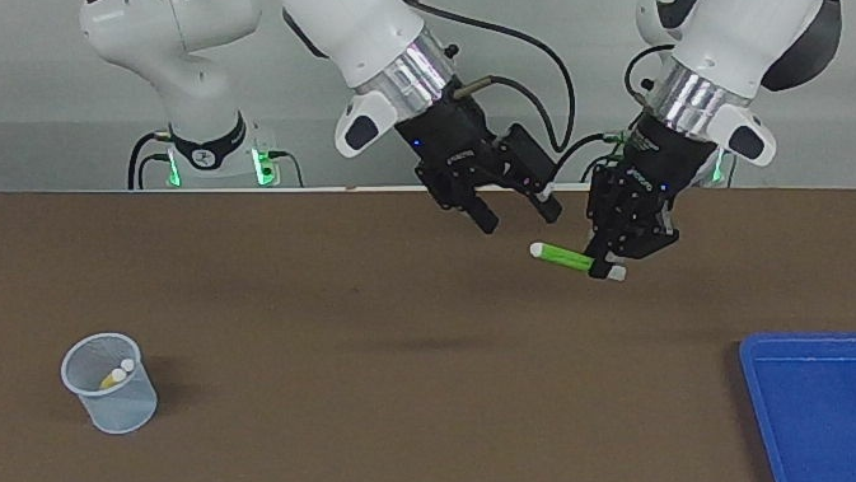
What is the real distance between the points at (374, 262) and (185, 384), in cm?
31.9
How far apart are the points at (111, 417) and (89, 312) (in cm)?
19.3
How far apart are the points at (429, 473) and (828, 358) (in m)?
0.56
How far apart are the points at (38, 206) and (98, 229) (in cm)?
11.5
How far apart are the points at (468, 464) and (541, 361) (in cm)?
18.3
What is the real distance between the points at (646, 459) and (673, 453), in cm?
3.7
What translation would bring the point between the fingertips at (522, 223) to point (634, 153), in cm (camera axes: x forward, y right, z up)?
-5.6, 10.2, 5.9
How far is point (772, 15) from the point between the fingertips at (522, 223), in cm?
29.0
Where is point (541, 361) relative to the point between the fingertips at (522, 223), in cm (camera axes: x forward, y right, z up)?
25.2, 4.7, -14.9
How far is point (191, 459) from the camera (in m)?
0.96
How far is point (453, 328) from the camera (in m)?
1.09
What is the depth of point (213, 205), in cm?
121.3
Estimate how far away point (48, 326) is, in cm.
107.3
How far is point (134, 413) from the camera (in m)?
0.98
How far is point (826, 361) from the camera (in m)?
1.05
